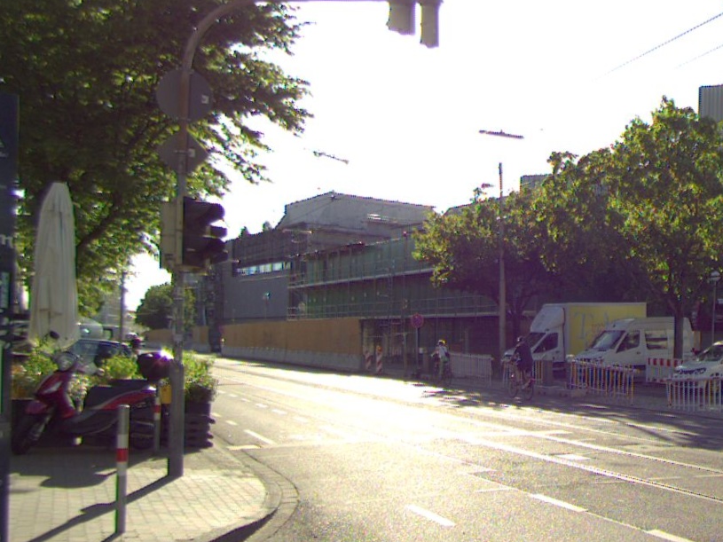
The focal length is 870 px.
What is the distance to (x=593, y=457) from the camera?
11.2 meters

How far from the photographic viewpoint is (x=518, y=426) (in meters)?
15.8

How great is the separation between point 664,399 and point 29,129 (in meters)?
16.5

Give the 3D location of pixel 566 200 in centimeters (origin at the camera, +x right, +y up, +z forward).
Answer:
(727, 245, 3067)

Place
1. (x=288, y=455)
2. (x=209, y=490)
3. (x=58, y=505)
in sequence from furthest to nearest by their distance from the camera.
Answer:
(x=288, y=455), (x=209, y=490), (x=58, y=505)

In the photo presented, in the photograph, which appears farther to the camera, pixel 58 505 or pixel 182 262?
pixel 182 262

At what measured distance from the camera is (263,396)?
22953 millimetres

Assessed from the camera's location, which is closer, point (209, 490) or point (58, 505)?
point (58, 505)

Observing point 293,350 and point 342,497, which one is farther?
point 293,350

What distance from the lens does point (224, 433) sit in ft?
50.2

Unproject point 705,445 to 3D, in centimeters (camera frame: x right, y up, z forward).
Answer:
(526, -256, 1263)

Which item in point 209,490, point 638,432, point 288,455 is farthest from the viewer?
point 638,432

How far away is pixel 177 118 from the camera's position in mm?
10824

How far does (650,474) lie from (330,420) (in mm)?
7941

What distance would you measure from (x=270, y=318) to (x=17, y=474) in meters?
61.8

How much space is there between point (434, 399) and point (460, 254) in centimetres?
1978

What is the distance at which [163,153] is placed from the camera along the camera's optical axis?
10.8 m

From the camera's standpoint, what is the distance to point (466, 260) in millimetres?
40722

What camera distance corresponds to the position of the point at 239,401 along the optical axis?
21.6 meters

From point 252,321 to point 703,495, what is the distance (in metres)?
70.9

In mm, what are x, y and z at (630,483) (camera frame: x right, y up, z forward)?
(2962, -2257, 9255)

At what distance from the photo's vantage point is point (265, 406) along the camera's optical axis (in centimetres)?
2000

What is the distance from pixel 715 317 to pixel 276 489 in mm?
49118
